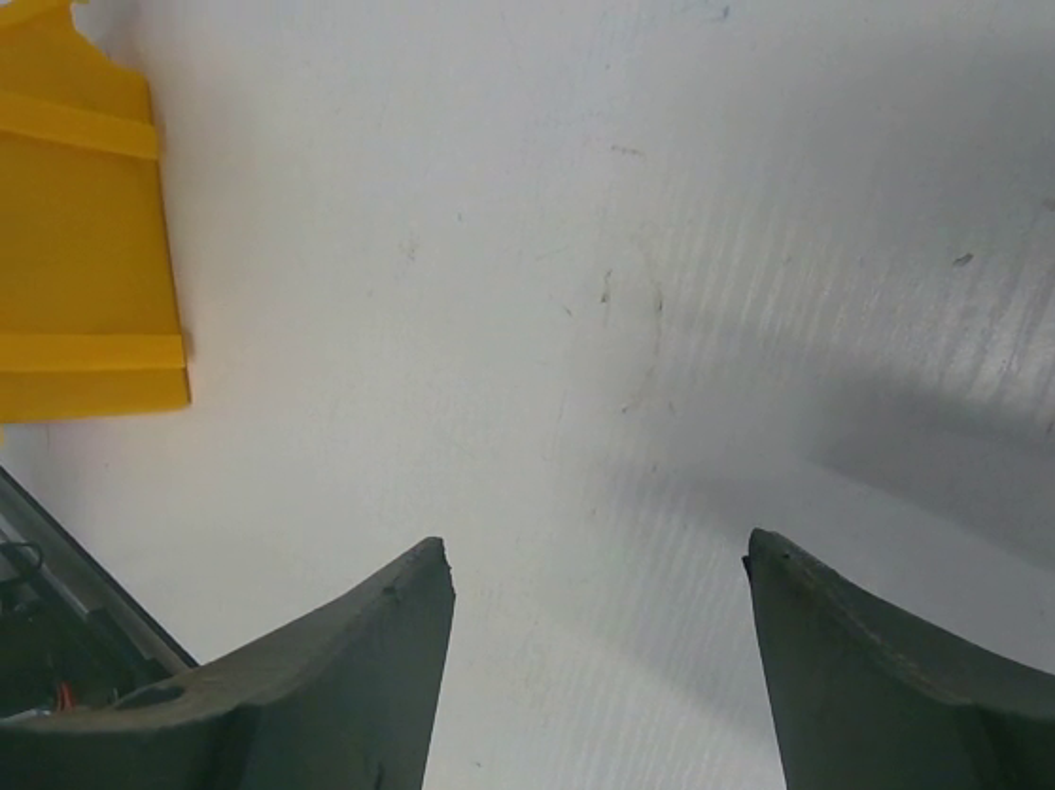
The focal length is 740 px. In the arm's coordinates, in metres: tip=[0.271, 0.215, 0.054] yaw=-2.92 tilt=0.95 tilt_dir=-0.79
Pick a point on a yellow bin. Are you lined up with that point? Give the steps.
Yellow bin: pixel (89, 326)
Spot straight below the gripper: (719, 505)
Error right in the picture ≈ -0.259 m
Error up in the picture ≈ 0.054 m
Picture right, in the arm's axes = (cos(yaw), sin(yaw)) = (cos(-2.92), sin(-2.92)) = (-0.976, -0.220)
Picture up, in the arm's axes = (-sin(yaw), cos(yaw)) = (0.220, -0.976)
Move = error right * picture right + error up * picture up = -0.259 * (-0.976, -0.220) + 0.054 * (0.220, -0.976) = (0.265, 0.004) m
New position = tip + move = (0.271, 0.215) + (0.265, 0.004) = (0.536, 0.219) m
Distance to move = sqrt(0.265^2 + 0.004^2) = 0.265 m
Lined up (within 0.02 m)? 0.265 >= 0.02, so no
